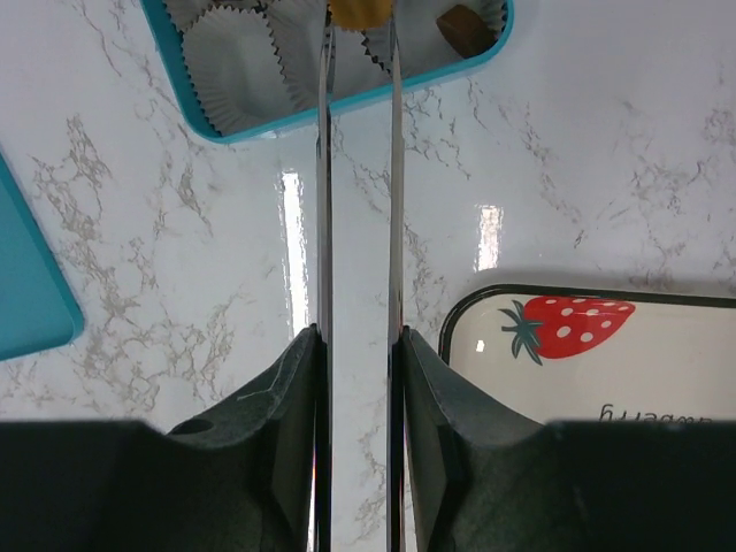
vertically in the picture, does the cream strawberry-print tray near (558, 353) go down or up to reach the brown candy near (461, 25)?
Up

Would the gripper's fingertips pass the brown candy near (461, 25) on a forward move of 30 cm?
Yes

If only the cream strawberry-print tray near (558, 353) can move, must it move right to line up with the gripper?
No

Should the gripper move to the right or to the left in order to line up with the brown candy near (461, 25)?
Right

